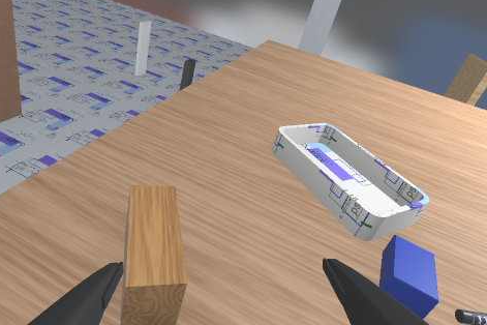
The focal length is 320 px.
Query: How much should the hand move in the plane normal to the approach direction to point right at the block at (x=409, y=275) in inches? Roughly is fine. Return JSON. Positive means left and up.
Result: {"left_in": -6, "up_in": -3}
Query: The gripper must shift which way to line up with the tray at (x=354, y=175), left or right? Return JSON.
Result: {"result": "right"}
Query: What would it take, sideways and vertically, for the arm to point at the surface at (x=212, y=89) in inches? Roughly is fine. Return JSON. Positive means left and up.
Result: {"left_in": 1, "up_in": 2}
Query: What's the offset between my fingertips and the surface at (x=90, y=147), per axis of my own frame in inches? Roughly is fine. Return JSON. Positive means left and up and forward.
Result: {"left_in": 5, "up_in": 0, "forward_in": 8}
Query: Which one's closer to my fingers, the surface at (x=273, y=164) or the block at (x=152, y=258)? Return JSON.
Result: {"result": "block at (x=152, y=258)"}
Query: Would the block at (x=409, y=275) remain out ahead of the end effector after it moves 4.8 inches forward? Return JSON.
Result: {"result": false}
